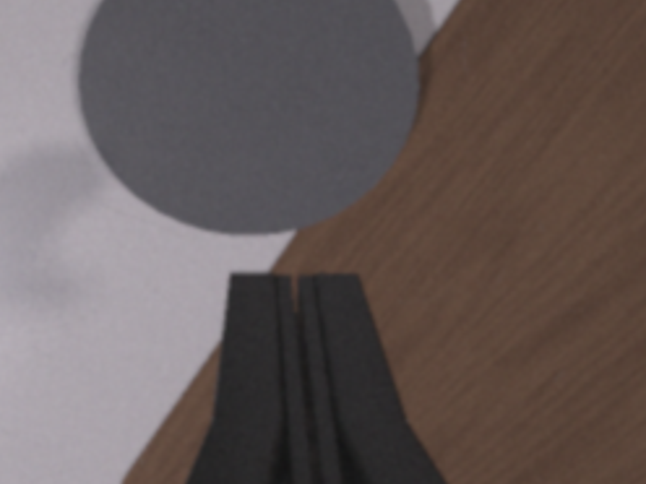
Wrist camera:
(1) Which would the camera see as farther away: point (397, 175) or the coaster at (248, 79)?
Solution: point (397, 175)
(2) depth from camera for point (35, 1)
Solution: around 7 in
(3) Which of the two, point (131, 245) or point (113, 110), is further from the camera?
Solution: point (131, 245)
